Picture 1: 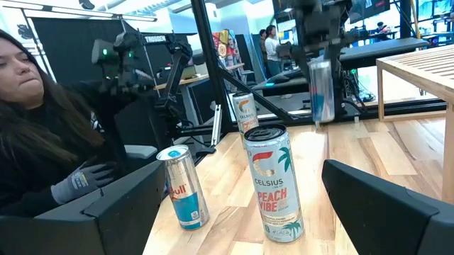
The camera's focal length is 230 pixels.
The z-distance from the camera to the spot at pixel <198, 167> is 62 cm.
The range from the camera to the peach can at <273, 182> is 28 cm.
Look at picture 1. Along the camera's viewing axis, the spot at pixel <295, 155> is 55 cm out.
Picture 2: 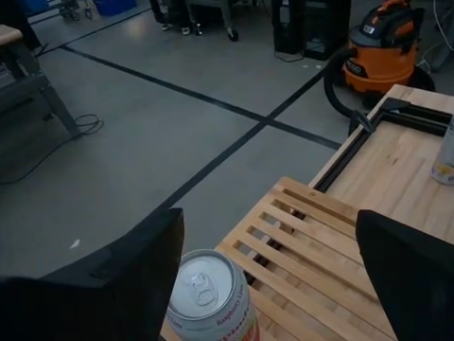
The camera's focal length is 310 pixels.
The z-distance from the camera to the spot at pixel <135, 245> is 8 cm.
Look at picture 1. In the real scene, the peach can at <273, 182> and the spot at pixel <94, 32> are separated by 258 cm, point to point.
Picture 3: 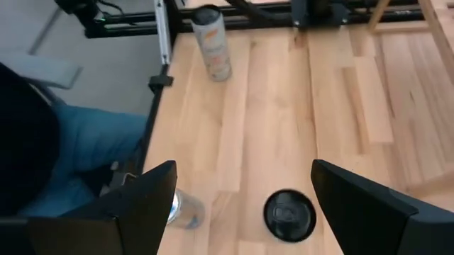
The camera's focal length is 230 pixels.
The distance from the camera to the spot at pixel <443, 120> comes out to 41 cm.
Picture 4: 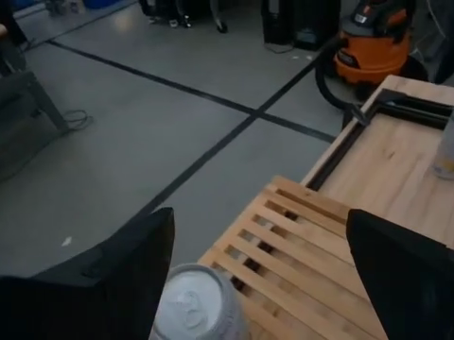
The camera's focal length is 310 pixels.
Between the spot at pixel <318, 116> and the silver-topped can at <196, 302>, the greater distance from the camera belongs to the spot at pixel <318, 116>.
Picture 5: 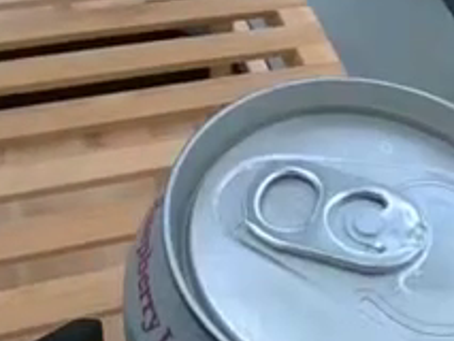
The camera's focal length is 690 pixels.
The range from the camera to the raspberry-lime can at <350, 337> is 8 cm.
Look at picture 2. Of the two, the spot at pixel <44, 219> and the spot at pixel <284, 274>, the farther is the spot at pixel <44, 219>.
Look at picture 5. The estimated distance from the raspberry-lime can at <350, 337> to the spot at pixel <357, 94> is 4 cm.
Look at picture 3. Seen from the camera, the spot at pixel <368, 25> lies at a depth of 53 cm.
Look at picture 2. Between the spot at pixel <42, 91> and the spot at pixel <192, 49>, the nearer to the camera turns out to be the spot at pixel <42, 91>.
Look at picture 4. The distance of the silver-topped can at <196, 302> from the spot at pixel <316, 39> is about 303 cm.
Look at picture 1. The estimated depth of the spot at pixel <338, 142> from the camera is 56 cm.
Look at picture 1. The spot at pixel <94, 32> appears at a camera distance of 224 cm.
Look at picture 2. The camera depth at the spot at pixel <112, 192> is 204 cm.
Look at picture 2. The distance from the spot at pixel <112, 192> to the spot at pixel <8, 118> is 129 cm.
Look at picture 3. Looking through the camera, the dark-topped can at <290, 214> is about 24 cm away.
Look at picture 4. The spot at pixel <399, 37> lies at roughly 197 cm from the camera.
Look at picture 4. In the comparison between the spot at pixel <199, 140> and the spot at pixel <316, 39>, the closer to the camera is the spot at pixel <199, 140>.
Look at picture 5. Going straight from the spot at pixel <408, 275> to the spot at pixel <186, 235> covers 3 cm.
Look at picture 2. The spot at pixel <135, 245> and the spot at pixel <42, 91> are 268 cm apart.
